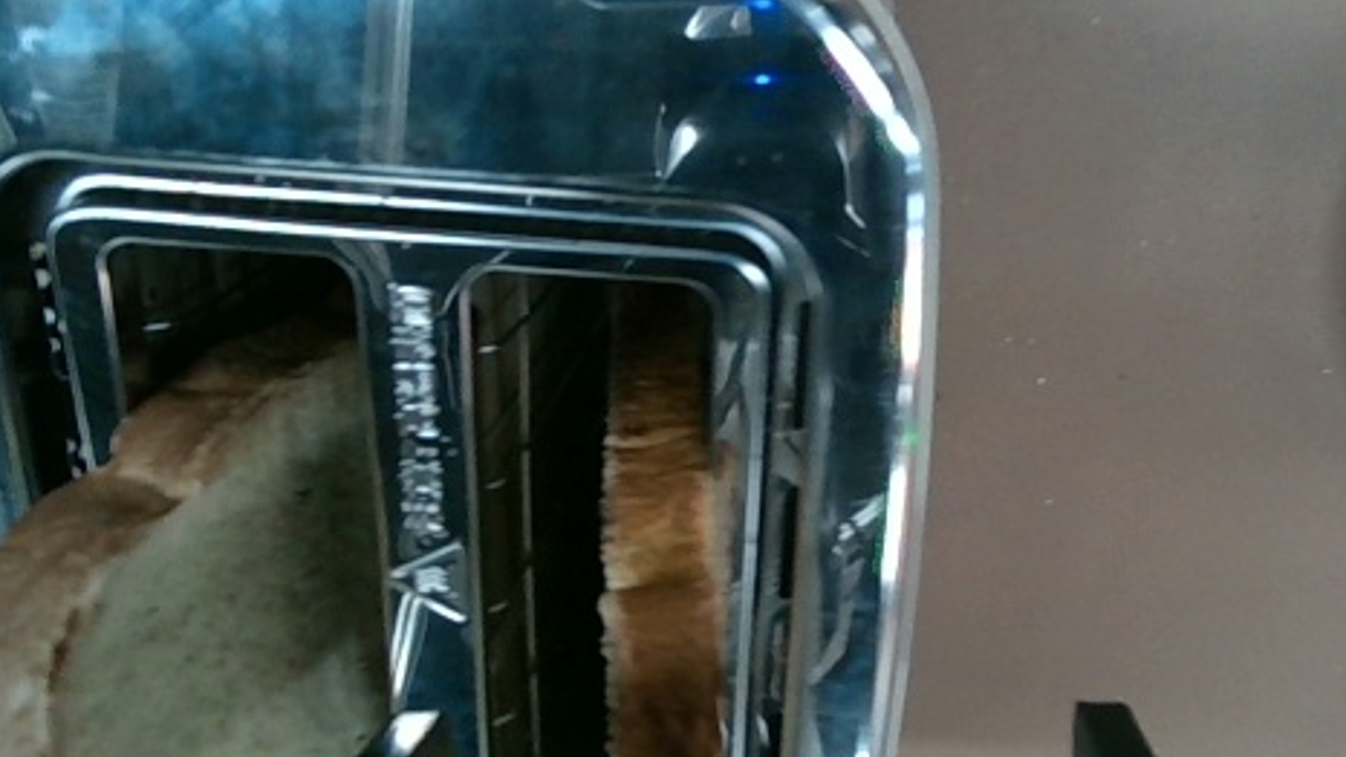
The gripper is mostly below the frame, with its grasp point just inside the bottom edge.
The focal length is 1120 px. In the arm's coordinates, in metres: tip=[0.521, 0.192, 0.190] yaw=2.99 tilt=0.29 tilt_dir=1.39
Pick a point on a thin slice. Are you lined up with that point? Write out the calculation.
Thin slice: pixel (662, 654)
Where the gripper would land: (775, 658)
Gap right in the image ≈ -0.013 m
Gap up in the image ≈ 0.020 m
Image right, in the arm's axes = (cos(yaw), sin(yaw)) = (cos(2.99), sin(2.99)) = (-0.989, 0.151)
Image up, in the arm's axes = (-sin(yaw), cos(yaw)) = (-0.151, -0.989)
Move = gap right · image right + gap up · image up = -0.013 · (-0.989, 0.151) + 0.020 · (-0.151, -0.989) = (0.010, -0.022) m
Goal = tip + move = (0.521, 0.192) + (0.010, -0.022) = (0.531, 0.170) m
Distance to move = √(0.010² + (-0.022)²) = 0.024 m
Lined up (within 0.02 m)? 0.024 ≥ 0.02, so no
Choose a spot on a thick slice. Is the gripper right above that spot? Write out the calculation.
Thick slice: pixel (168, 622)
Where the gripper would land: (775, 658)
Gap right in the image ≈ -0.082 m
Gap up in the image ≈ 0.024 m
Image right, in the arm's axes = (cos(yaw), sin(yaw)) = (cos(2.99), sin(2.99)) = (-0.989, 0.151)
Image up, in the arm's axes = (-sin(yaw), cos(yaw)) = (-0.151, -0.989)
Move = gap right · image right + gap up · image up = -0.082 · (-0.989, 0.151) + 0.024 · (-0.151, -0.989) = (0.077, -0.036) m
Goal = tip + move = (0.521, 0.192) + (0.077, -0.036) = (0.598, 0.156) m
Distance to move = √(0.077² + (-0.036)²) = 0.085 m
Lined up (within 0.02 m)? 0.085 ≥ 0.02, so no
